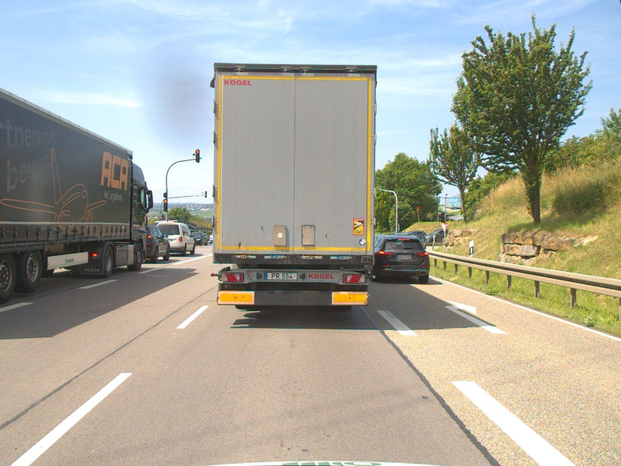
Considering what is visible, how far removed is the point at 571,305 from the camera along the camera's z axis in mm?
13622

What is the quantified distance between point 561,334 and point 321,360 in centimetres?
444

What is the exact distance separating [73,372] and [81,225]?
10.3m

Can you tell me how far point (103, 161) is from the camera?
18.1 metres

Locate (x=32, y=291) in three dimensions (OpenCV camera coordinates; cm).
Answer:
(-596, 118, 1332)

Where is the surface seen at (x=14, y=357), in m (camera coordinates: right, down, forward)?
(-3.50, 1.40, 7.35)

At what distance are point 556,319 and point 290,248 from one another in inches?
212

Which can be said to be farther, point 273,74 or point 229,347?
point 273,74

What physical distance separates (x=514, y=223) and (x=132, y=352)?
69.7 feet

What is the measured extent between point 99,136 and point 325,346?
1180cm

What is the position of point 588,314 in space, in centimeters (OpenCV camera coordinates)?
(516, 143, 1174)

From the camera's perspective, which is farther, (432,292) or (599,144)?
(599,144)

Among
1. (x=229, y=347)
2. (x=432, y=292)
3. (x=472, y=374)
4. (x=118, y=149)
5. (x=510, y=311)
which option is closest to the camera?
(x=472, y=374)

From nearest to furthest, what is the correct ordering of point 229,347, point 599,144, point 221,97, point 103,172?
point 229,347, point 221,97, point 103,172, point 599,144

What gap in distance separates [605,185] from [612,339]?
14636 millimetres

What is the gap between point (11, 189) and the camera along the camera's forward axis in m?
12.1

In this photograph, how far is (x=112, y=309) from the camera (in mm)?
11915

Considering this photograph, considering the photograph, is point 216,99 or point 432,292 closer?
point 216,99

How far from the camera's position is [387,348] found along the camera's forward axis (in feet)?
27.4

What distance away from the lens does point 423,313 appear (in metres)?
12.1

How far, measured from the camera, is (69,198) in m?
15.4

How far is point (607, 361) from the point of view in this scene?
25.5ft

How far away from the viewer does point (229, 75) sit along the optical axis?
9589 millimetres
